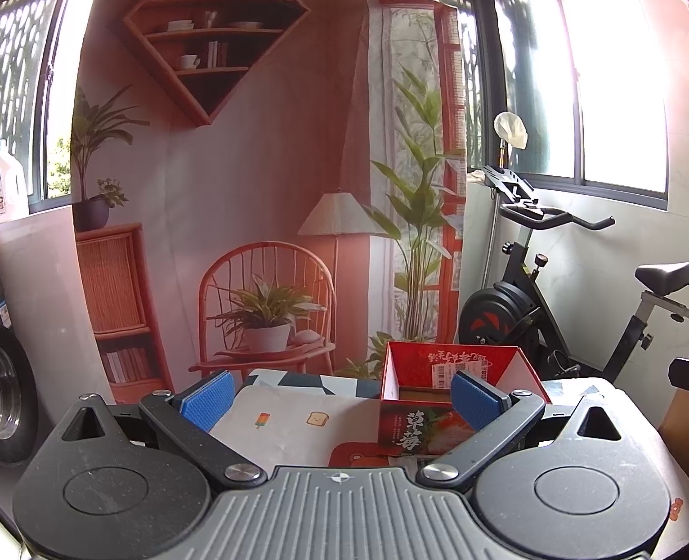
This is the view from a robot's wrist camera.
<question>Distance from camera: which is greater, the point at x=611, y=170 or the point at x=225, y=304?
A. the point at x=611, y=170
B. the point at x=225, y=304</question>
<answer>A</answer>
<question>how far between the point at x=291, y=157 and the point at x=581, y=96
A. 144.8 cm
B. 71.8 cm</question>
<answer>A</answer>
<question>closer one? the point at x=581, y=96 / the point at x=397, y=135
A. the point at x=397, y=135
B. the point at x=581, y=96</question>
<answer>A</answer>
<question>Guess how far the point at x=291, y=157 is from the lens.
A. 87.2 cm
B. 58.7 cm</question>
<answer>A</answer>
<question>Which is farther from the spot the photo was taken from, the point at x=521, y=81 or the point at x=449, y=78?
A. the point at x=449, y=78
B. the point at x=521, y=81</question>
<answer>B</answer>
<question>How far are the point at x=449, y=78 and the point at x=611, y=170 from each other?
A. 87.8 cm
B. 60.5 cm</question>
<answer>A</answer>
